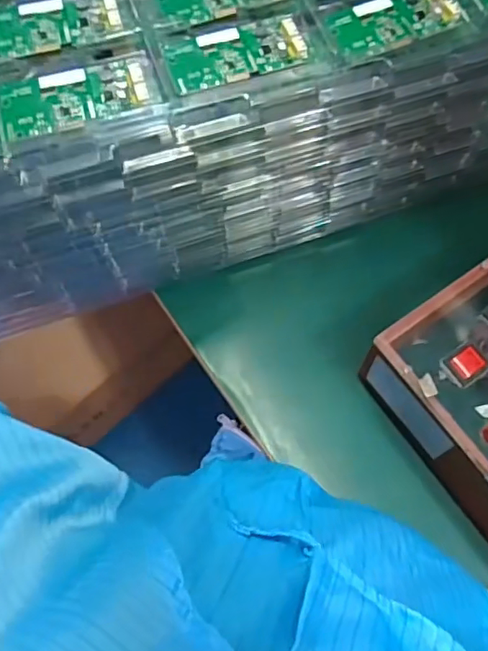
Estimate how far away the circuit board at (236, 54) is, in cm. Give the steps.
Endpoints: (169, 71), (304, 37)
Physical size ≈ 9.7 cm
Size in the image = √((304 − 169)² + (71 − 37)²) = 139 px
Focal length ≈ 550 px
Distance = focal length × physical size / size in the image = 550 × 9.7 / 139 = 38.4 cm
